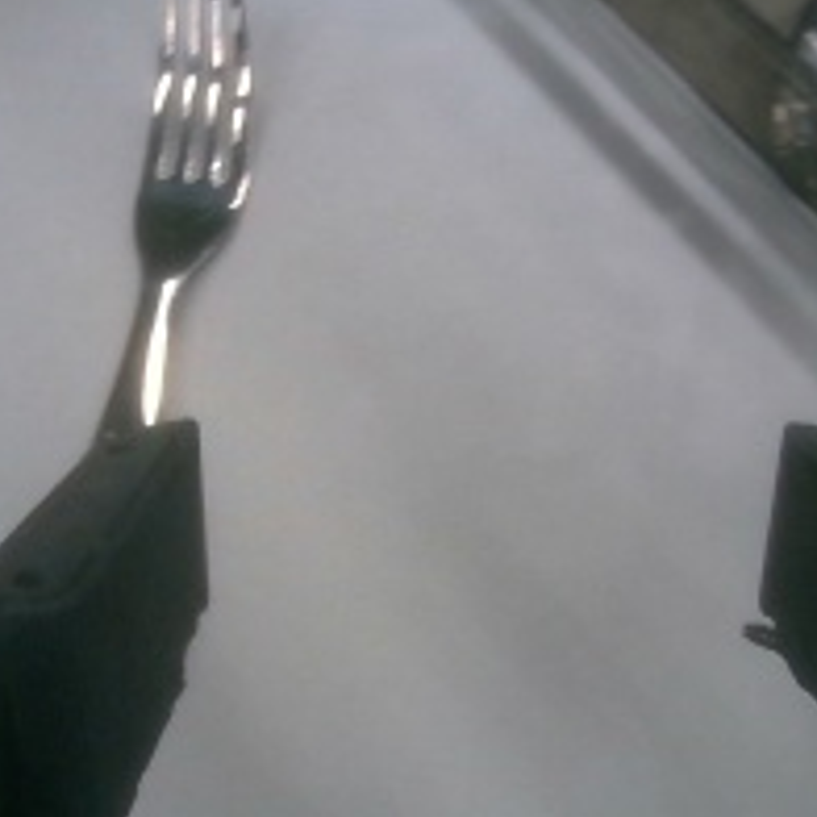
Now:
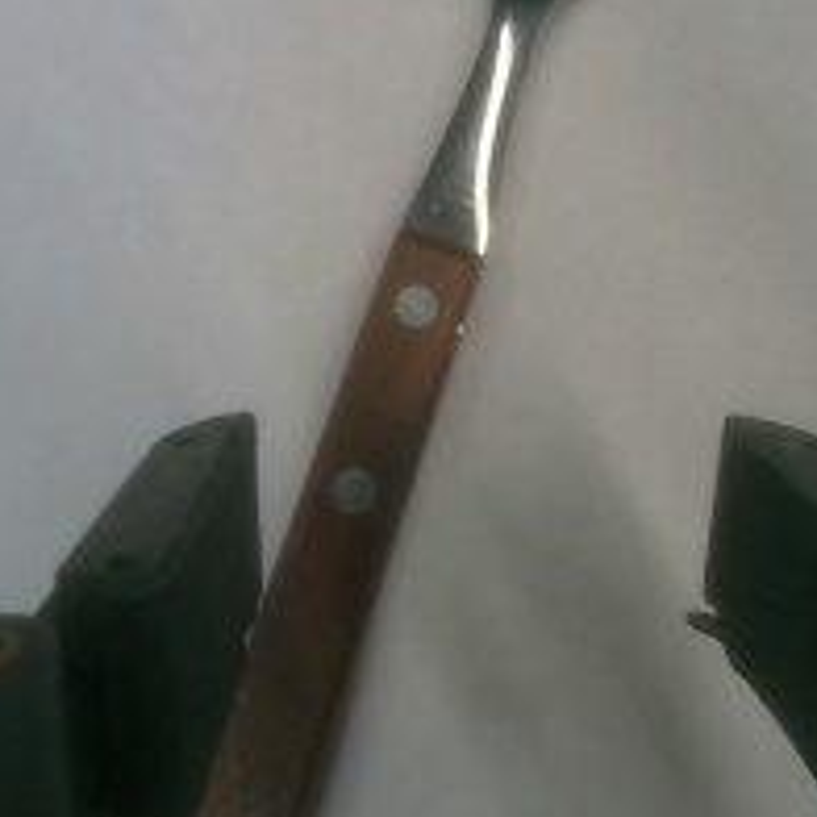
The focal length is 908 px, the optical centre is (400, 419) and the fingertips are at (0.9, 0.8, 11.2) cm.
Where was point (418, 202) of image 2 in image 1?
[113, 408]
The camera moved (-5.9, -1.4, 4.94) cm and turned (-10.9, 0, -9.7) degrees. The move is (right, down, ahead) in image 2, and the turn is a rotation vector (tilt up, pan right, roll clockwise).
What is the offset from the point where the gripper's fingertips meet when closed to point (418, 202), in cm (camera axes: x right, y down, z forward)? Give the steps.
In image 1: (113, 408)
Lens distortion: small
Corrected for the turn = (113, 408) rotated by (10.9, 0, 9.7) degrees = (127, 183)
Shift in x = 127 - 418 = -291 px
Pixels from centre = 127 - 400 = -273 px
Depth = (focal length * move right - pixels from centre * move ahead) / shift = (908 * (-5.9) - (-273) * 4.94) / (-291) = (-5357.2 - (-1348.62)) / (-291) = -4008.58 / (-291) = 13.8 cm
Right of the camera = (x - centre x) * depth / focal length = (418 - 400) * 13.8 / 908 = 0.3 cm
Down from the camera = (y - centre y) * depth / focal length = (202 - 419) * 13.8 / 908 = -3.3 cm
From the fingertips = (right, down, depth) - fingertips = (0.3, -3.3, 13.8) - (0.9, 0.8, 11.2) = (-0.6, -4.1, 2.6) cm
Between the fingers? no
